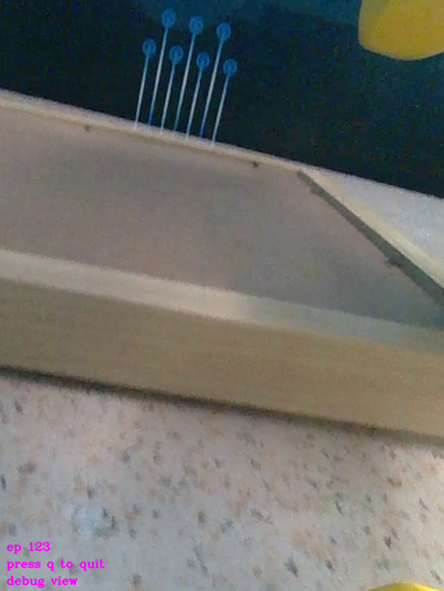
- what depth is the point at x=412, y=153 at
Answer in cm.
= 75.1
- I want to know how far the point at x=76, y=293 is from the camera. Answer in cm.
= 13.0
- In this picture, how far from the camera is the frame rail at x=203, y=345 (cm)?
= 13.9
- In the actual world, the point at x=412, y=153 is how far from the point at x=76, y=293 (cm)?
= 71.1
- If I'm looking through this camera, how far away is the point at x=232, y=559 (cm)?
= 10.3
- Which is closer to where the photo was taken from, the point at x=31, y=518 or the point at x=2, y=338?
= point at x=31, y=518
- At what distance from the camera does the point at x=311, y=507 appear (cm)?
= 12.3
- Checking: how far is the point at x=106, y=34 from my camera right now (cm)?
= 72.2
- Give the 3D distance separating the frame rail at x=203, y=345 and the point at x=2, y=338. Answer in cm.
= 5.1
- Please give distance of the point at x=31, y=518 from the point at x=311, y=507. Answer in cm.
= 6.2
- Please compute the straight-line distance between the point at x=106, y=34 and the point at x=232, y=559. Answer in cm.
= 75.1
